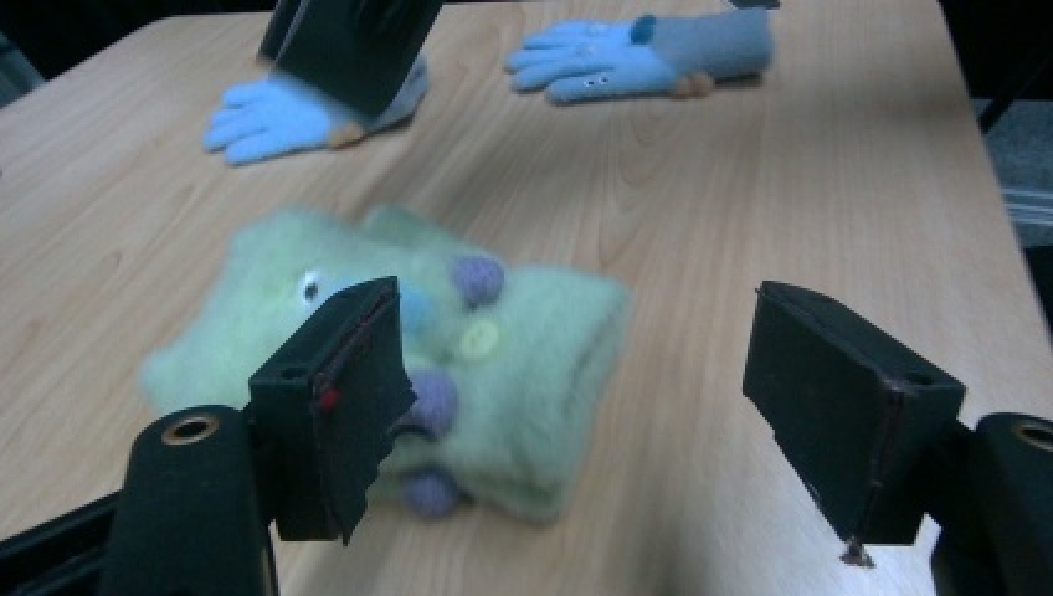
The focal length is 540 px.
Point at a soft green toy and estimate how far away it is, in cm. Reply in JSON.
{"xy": [512, 331], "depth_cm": 13.4}
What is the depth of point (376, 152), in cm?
27.0
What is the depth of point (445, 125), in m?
0.28
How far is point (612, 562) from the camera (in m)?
0.13
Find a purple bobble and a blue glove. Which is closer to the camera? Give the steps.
Purple bobble: pixel (478, 274), depth: about 14.0 cm
Blue glove: pixel (649, 55), depth: about 26.9 cm
Depths: 14.0 < 26.9
Closer: purple bobble
